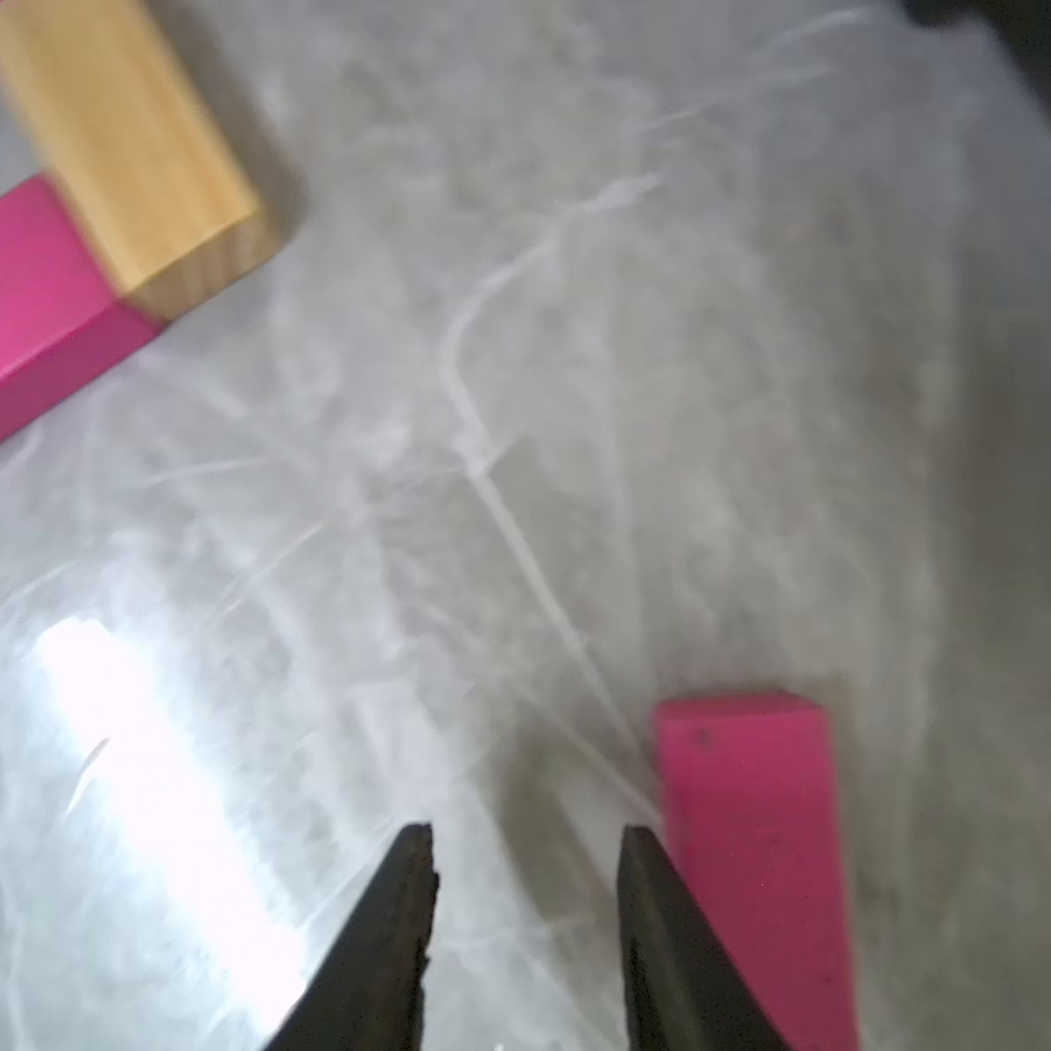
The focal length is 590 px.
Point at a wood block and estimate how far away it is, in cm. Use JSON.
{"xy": [85, 67], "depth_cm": 11.1}
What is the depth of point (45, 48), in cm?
11.2
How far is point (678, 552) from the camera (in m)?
0.121
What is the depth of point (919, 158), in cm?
12.9
